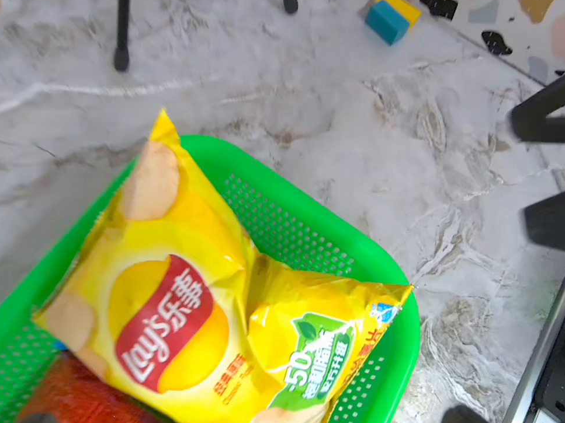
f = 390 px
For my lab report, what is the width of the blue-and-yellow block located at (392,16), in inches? 2.3 inches
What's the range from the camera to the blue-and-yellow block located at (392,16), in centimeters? 49.9 centimeters
